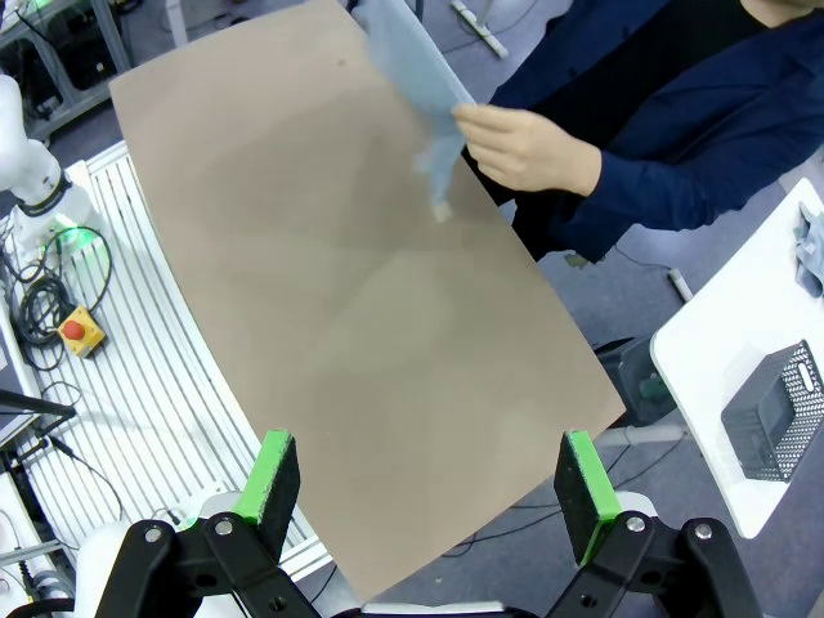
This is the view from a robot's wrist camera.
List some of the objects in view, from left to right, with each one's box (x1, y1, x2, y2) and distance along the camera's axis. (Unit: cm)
1. dark gray plastic basket: [722, 340, 824, 482]; 91.7 cm
2. gray cloth: [796, 203, 824, 297]; 108.1 cm

